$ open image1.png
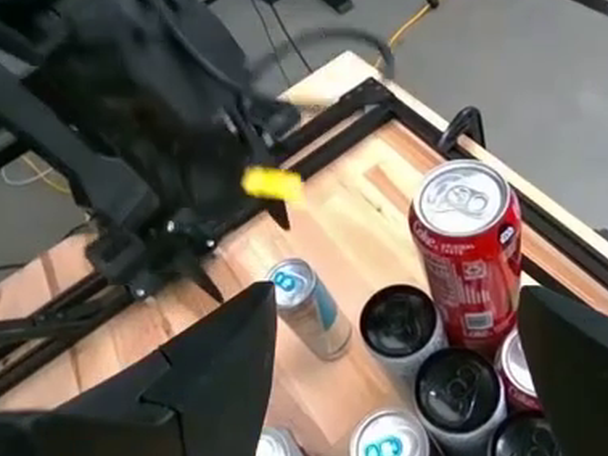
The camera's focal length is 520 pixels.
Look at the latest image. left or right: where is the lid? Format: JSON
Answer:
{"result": "right"}
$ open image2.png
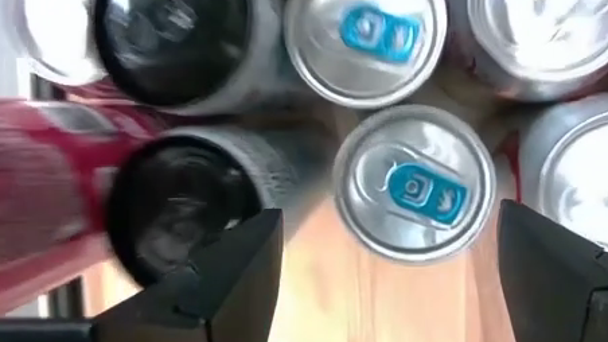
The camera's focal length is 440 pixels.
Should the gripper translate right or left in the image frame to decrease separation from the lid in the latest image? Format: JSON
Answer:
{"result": "right"}
